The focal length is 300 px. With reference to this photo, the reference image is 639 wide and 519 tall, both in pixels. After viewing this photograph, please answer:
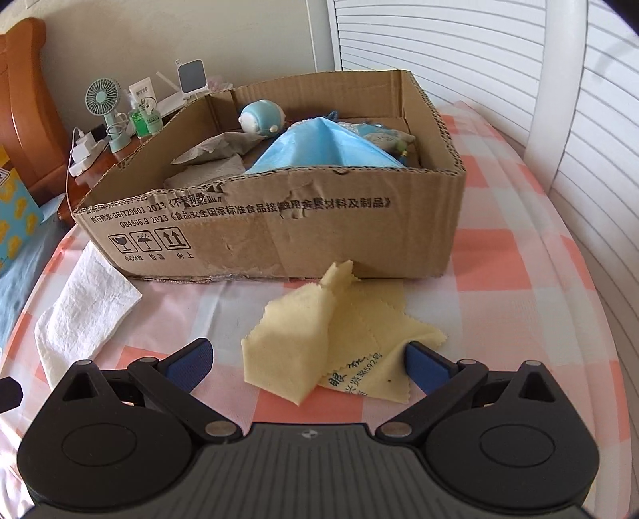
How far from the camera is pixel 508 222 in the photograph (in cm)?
19.5

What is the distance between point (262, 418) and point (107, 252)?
166 mm

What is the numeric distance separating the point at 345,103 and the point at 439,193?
249mm

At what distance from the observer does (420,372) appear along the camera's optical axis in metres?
0.12

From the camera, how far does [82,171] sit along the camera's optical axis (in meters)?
0.57

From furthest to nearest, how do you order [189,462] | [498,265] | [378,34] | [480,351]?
[378,34], [498,265], [480,351], [189,462]

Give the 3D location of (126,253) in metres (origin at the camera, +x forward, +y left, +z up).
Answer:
(0.186, 0.134, 0.014)

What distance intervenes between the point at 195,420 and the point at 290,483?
0.100ft

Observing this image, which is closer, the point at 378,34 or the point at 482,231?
the point at 482,231

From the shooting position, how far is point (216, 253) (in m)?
0.17

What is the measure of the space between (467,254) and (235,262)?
151 mm

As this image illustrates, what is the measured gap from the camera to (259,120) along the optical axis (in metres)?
0.28

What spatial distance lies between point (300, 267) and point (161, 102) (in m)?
0.82

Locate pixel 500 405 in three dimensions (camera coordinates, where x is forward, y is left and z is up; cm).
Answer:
(6.2, -5.0, -3.5)

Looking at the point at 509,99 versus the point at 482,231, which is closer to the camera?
the point at 482,231

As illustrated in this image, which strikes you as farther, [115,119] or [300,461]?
[115,119]

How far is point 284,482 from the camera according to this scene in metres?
0.04

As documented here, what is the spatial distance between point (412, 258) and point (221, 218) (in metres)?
0.10

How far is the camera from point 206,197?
0.459ft

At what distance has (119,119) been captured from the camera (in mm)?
581

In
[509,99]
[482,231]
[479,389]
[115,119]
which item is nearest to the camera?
[479,389]

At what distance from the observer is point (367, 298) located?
0.565 ft

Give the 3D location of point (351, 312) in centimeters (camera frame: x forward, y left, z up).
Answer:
(16.7, -2.2, -2.2)
